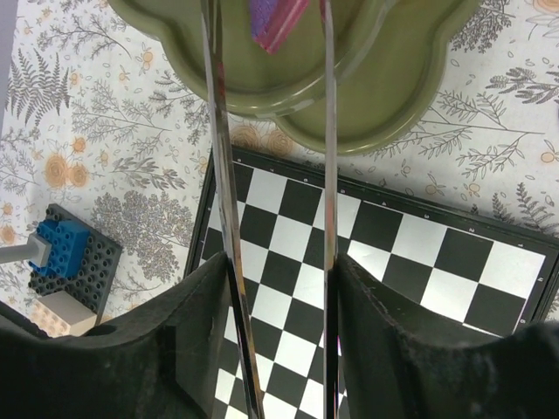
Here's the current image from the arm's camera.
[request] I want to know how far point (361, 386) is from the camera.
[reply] Point (361, 386) sits about 3.8 in away.
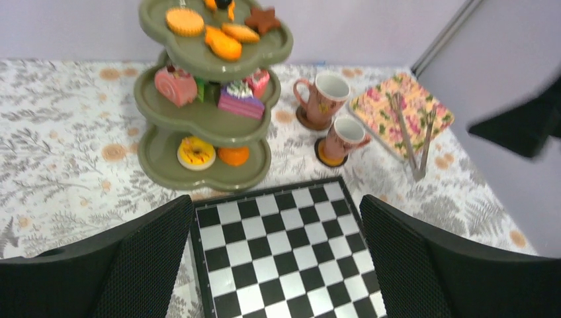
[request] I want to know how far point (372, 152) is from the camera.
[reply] Point (372, 152) sits about 27.0 in away.
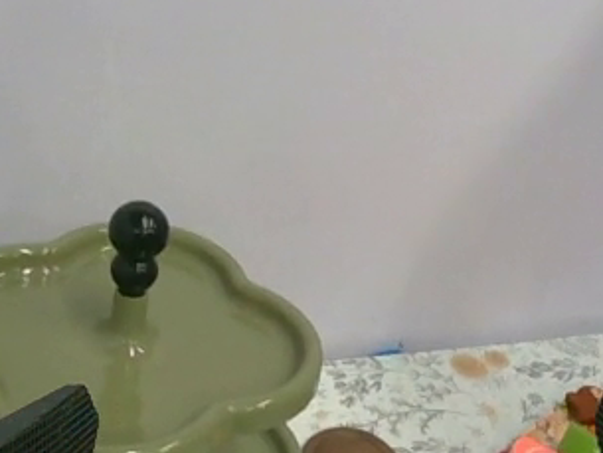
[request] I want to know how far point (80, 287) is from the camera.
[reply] Point (80, 287) sits about 18.8 in away.
